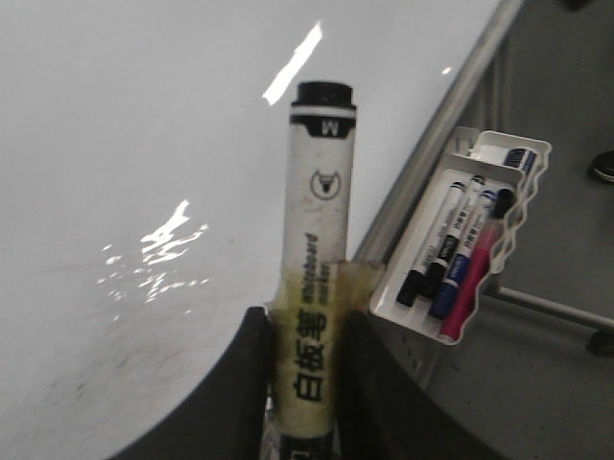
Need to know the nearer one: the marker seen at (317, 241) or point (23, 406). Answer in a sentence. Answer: The marker seen at (317, 241) is closest.
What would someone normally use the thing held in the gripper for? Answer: Writing on a whiteboard.
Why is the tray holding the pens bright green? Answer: It isn't green; the tray is white.
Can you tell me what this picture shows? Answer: A gripper holds a whiteboard marker upright in front of a shiny white board, with a white tray of more markers attached beside it.
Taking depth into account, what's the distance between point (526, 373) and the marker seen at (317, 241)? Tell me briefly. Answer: Close to 1.190 meters.
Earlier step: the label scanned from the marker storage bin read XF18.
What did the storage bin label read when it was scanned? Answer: XF18
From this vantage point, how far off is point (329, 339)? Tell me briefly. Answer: 0.102 meters, roughly.
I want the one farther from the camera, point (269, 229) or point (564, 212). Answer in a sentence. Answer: That would be point (564, 212).
